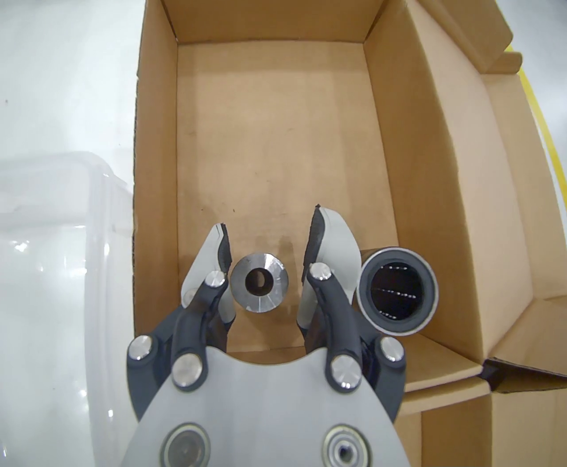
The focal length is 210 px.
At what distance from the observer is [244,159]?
19.9cm

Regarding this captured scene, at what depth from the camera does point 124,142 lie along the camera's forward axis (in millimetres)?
198

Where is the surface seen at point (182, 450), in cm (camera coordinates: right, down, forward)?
(-2.1, 5.0, 4.3)

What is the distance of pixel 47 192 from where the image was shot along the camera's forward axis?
0.18 metres

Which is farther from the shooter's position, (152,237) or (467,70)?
(467,70)

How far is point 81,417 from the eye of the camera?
0.533ft

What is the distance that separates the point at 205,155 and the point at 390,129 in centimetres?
17.8

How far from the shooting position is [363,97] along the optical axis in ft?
0.71

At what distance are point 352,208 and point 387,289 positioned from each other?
86mm

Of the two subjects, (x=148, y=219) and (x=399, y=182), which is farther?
(x=399, y=182)

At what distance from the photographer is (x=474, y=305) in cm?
13.1

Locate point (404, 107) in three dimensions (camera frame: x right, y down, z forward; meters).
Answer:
(0.112, -0.104, 0.180)

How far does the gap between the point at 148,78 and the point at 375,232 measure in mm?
225

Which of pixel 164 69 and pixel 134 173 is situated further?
pixel 164 69

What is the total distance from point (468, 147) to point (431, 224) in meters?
0.07

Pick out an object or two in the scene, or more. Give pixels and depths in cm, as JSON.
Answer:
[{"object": "brown open-topped cardboard box", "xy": [266, 132], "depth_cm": 20.4}]

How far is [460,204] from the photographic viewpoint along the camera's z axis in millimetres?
139

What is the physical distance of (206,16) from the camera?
0.613 ft
